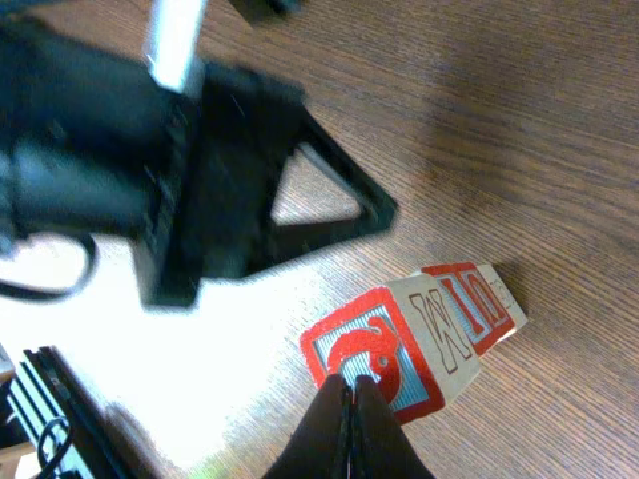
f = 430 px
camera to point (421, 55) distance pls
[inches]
8.7 in
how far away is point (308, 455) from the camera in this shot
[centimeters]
6.1 cm
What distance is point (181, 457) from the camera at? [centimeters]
32.2 cm
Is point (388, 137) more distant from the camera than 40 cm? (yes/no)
No
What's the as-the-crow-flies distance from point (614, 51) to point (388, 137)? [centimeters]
10.7 cm
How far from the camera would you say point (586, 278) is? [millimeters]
175 mm
